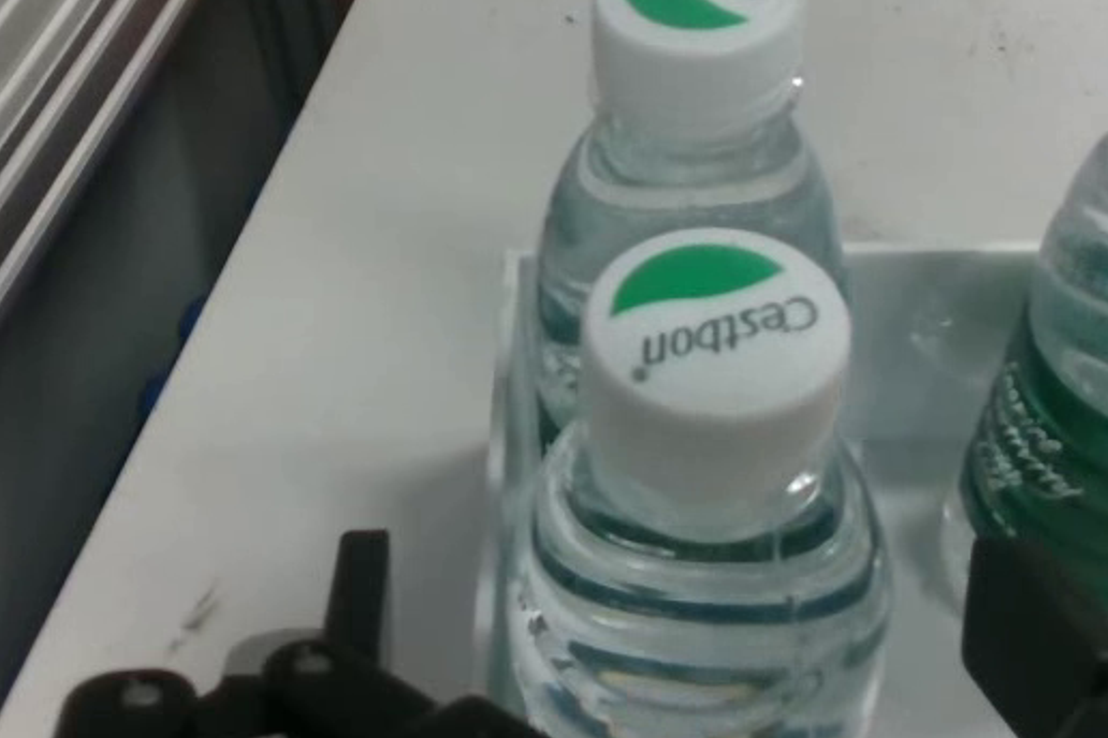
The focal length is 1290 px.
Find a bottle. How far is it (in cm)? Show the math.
Position in the image: (696, 603)
Endpoints: (531, 503), (868, 503)
Apparent size = 868 - 531 = 337 px
Physical size ≈ 4.9 cm
Depth = focal length × physical size / apparent size = 1290 × 4.9 / 337 = 18.8 cm
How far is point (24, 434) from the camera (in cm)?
66.2
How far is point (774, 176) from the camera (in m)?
0.211
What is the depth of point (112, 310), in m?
0.734
